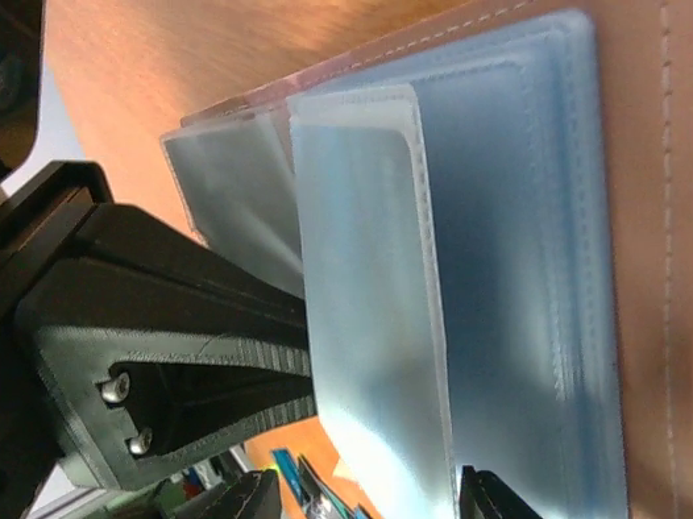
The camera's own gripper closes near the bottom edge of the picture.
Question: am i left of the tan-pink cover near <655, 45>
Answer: yes

